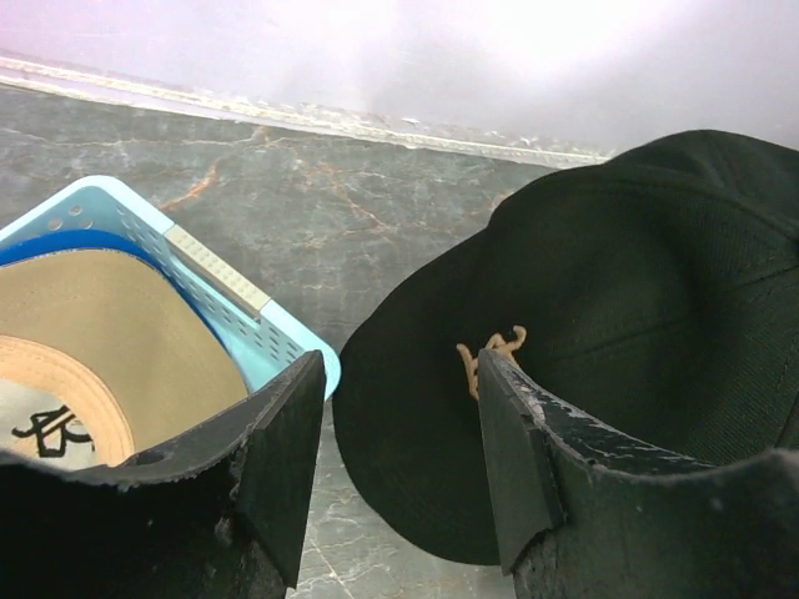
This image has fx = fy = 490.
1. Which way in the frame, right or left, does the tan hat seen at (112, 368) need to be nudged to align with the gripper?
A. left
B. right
B
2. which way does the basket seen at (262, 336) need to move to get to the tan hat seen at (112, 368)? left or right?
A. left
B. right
A
